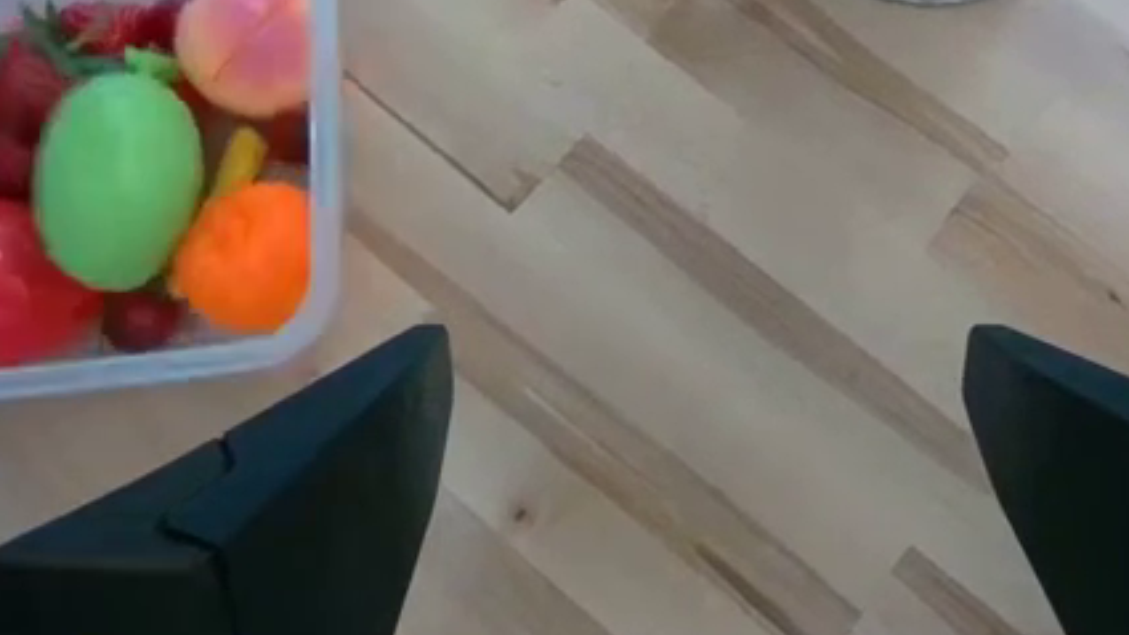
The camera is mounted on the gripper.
1. Tell me how wide the green fruit is. Measure in mm. Answer in a sentence.
The real-world width of the green fruit is close to 48mm.
2. the depth at the red berry seen at column 139, row 312 (mm)? Answer in a sentence.
The camera sees the red berry seen at column 139, row 312 at a depth of 287mm.
3. How big is the green fruit along its longest side (mm)? Answer in a sentence.
The true length of the green fruit, not its pixel size, is 69mm.
4. Based on this photo, what's the distance between the red berry seen at column 139, row 312 and the green fruit seen at column 120, row 142 (mm)? Answer in a sentence.
The 3D distance between the red berry seen at column 139, row 312 and the green fruit seen at column 120, row 142 comes to 61mm.
